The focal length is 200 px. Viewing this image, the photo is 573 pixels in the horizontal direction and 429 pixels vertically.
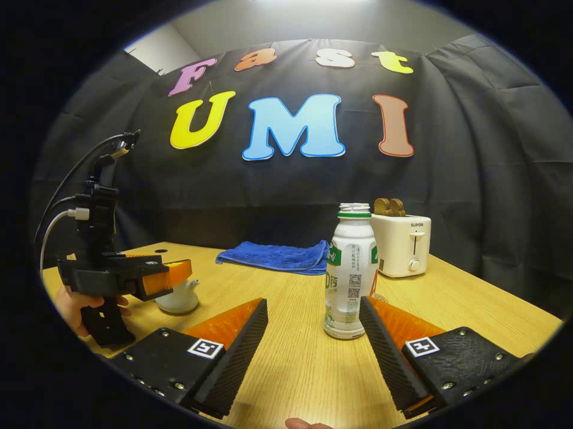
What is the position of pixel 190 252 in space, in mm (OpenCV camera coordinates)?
(-353, 153, 618)

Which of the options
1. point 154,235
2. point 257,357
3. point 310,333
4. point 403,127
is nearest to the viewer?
point 257,357

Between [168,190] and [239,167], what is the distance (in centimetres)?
36.9

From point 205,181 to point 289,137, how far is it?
0.360m

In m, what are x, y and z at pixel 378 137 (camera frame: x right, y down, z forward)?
(0.309, -0.310, 0.553)

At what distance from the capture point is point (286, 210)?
0.624 meters

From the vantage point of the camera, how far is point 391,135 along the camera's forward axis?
547mm

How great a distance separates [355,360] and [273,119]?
740 millimetres

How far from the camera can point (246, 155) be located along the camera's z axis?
62.1cm

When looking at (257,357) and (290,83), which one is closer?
(257,357)

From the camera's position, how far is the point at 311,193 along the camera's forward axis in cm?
59.9

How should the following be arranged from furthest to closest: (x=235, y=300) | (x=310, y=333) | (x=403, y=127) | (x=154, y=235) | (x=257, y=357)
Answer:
(x=154, y=235) > (x=403, y=127) > (x=235, y=300) > (x=310, y=333) > (x=257, y=357)

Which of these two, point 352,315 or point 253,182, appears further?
point 253,182

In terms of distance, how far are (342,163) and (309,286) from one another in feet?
1.419

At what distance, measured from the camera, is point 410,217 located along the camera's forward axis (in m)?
0.362

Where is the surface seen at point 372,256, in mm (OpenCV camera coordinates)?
(92, 52, 186)

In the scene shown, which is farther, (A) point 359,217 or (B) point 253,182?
(B) point 253,182

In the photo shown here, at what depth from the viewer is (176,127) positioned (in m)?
0.692

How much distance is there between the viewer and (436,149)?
1.690ft

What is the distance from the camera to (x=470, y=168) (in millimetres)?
449

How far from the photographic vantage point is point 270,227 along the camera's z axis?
0.649 metres

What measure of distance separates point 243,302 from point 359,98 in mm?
799

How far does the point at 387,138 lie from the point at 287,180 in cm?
39.3
